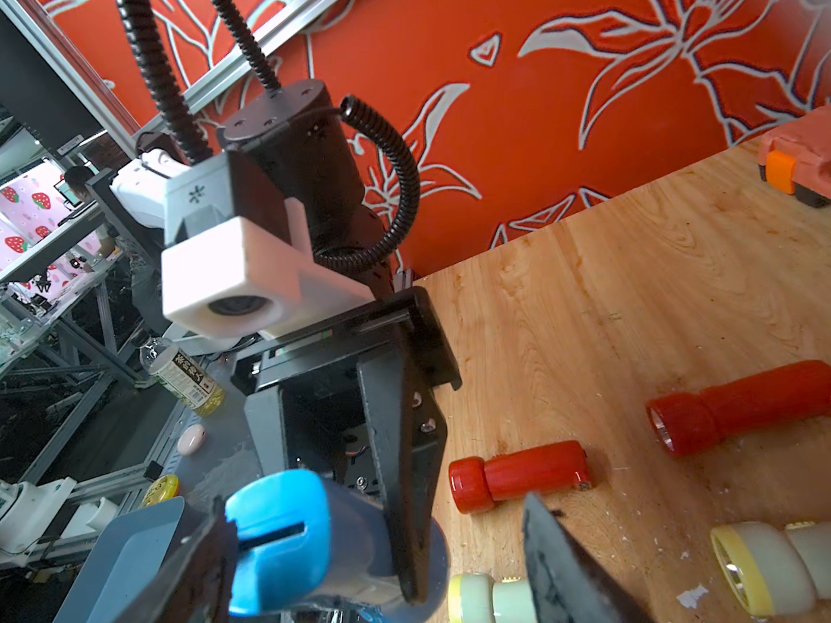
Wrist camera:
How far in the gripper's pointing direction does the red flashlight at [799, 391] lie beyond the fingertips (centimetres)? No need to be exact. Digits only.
18
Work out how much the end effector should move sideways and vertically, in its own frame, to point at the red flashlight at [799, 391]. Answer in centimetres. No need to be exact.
32 to the right, 10 down
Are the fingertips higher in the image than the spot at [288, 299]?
no
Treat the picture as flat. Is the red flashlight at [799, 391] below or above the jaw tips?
above
